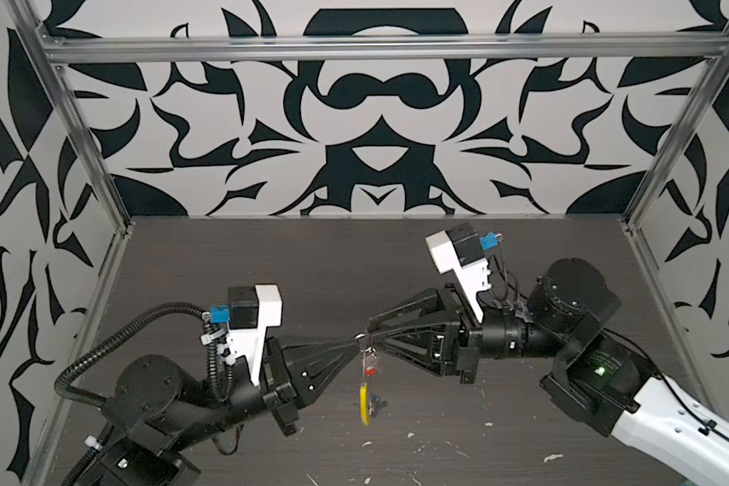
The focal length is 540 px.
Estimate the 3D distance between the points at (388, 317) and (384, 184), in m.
0.697
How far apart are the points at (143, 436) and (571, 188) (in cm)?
106.4
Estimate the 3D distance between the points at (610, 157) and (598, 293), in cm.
79.6
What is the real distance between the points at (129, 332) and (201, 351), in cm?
8.2
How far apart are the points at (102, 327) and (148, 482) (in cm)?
68.3
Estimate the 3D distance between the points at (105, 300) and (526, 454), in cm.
86.7
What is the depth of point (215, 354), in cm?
48.8
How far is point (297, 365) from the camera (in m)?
0.516
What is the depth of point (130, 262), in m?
1.198
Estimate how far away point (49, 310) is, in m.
1.004
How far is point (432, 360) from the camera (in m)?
0.532
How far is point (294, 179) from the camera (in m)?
1.192
